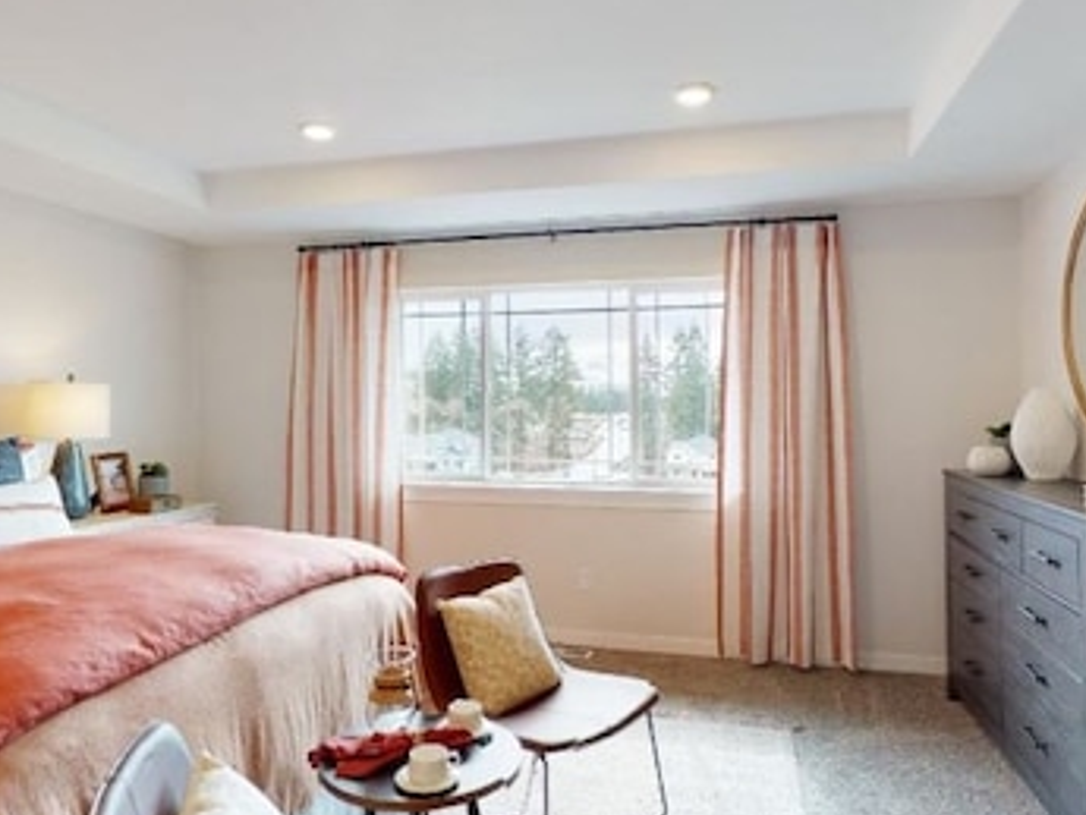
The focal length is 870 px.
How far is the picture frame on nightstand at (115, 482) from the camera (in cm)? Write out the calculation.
Endpoints: (109, 451), (118, 512)
True size ≈ 30.7 cm
Size in the image = √((118 − 109)² + (512 − 451)²) = 62 px
Distance = focal length × true size / size in the image = 870 × 30.7 / 62 = 430.8 cm
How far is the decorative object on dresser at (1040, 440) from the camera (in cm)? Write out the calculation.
Endpoints: (1045, 386), (1045, 482)
True size ≈ 35.9 cm
Size in the image = 482 − 386 = 96 px
Distance = focal length × true size / size in the image = 870 × 35.9 / 96 = 325.3 cm
